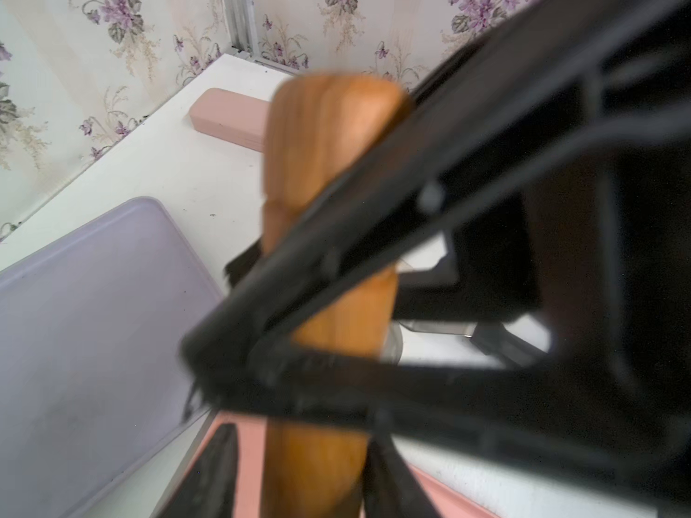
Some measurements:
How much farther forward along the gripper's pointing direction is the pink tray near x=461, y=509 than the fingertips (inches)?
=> ~3.0in
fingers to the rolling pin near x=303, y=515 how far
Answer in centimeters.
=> ~2.0cm
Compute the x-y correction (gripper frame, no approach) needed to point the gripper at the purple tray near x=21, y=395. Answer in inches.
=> left: 10.8in, then down: 6.4in
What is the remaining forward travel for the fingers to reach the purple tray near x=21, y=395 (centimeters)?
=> ~15.4cm
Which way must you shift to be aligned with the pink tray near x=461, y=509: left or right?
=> right
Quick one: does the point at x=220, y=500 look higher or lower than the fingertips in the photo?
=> lower
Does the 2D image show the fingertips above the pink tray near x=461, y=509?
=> yes
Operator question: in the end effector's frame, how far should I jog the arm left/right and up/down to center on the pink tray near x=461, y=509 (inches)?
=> right: 5.1in, then down: 7.6in
